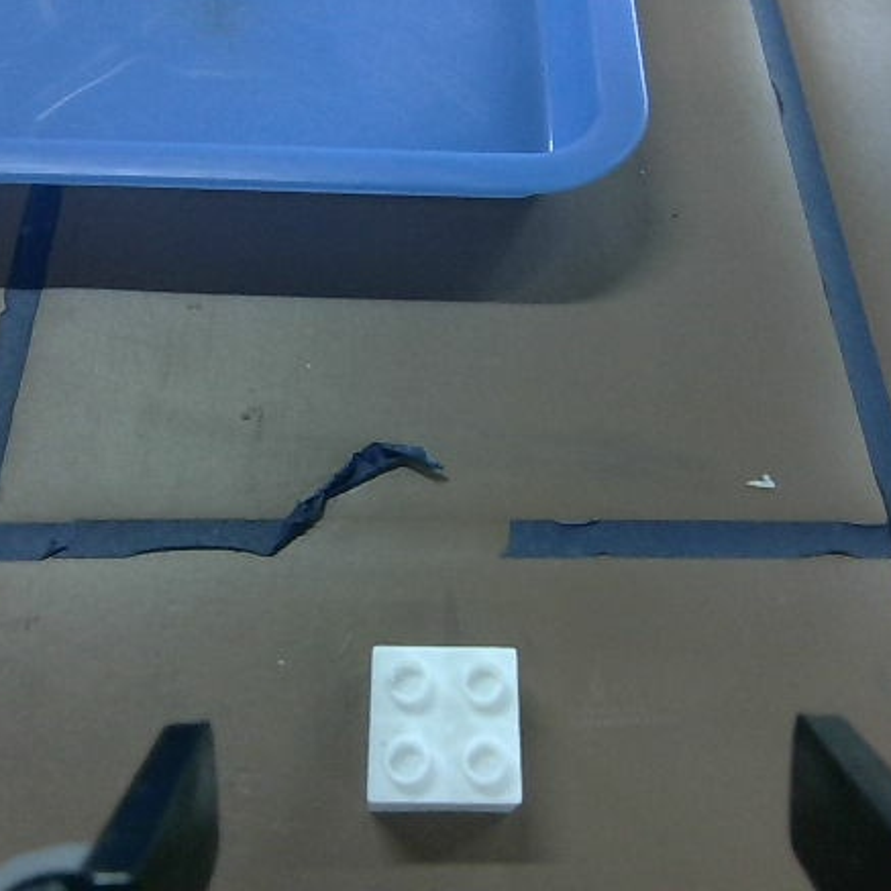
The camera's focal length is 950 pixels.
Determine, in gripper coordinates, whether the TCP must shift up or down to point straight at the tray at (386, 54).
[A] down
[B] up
B
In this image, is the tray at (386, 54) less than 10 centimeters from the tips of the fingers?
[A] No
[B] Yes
A
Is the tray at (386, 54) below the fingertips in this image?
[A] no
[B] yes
A
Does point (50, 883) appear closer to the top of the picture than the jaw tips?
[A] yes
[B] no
B
